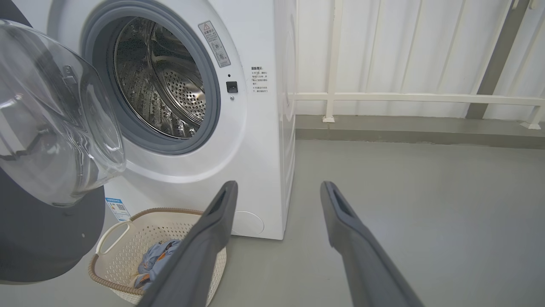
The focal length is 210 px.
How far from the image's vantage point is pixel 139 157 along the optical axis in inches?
21.60

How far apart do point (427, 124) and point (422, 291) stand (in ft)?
2.997

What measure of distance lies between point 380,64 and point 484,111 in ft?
2.091

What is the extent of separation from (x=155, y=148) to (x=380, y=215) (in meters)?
0.691

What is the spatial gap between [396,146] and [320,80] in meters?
0.513

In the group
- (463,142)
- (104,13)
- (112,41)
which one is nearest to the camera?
(104,13)

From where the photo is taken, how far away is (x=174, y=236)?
0.599 m

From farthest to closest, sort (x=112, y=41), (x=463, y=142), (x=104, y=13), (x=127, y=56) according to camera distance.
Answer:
(x=463, y=142), (x=127, y=56), (x=112, y=41), (x=104, y=13)

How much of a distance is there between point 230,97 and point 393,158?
0.847 meters

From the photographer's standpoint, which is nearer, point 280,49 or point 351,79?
point 280,49

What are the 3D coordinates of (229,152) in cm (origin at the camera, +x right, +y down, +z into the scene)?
(-9.7, 0.0, 48.7)

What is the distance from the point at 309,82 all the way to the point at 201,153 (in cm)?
82.6

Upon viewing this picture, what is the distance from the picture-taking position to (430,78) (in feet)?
3.347

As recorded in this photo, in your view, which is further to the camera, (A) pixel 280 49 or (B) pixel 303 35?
(B) pixel 303 35

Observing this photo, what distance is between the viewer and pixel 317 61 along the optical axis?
1083 mm

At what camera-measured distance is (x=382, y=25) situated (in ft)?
3.148

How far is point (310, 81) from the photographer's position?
3.744ft

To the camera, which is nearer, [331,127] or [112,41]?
[112,41]

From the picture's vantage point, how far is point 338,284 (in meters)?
0.497

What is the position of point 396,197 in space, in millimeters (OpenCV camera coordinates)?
(441, 161, 745)

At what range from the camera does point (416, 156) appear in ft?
3.161

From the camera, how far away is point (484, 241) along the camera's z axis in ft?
1.838

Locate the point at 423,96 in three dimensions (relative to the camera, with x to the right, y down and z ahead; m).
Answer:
(0.753, -0.274, 1.035)
